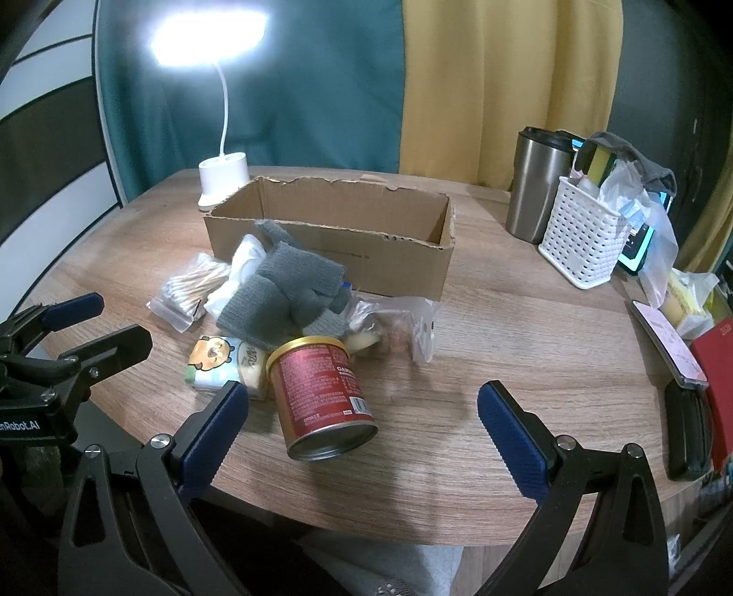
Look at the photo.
the spot at (x=484, y=464) range from camera ... 15.7 cm
the open cardboard box near (x=347, y=220) range from camera ... 35.5 cm
the soft grey knit gloves near (x=284, y=293) range from camera ... 21.3 cm
the desk near (x=481, y=348) range from camera ... 23.0 cm
